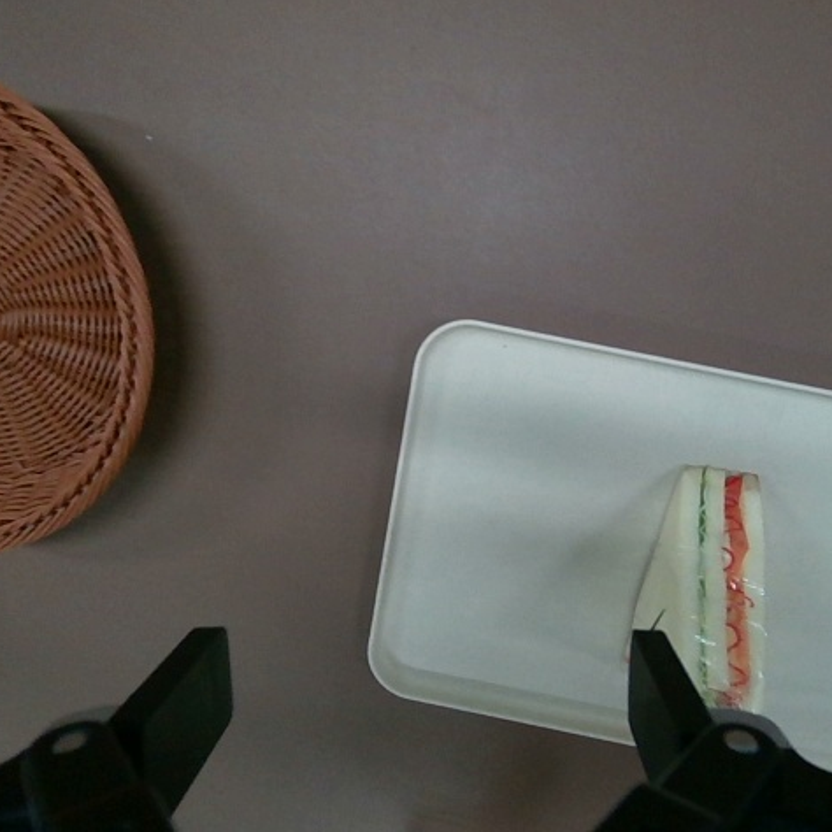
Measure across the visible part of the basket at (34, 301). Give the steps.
Real size ≈ 24.7 cm
Edges: (35, 111), (35, 539)
Apparent size = 539 − 111 = 428 px
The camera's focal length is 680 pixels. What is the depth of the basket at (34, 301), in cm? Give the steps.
Depth = focal length × real size / apparent size = 680 × 24.7 / 428 = 39.2 cm
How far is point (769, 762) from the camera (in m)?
0.098
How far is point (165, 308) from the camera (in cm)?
43.9
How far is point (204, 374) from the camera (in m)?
0.446
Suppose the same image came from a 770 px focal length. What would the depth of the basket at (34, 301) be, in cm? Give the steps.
Depth = focal length × real size / apparent size = 770 × 24.7 / 428 = 44.4 cm
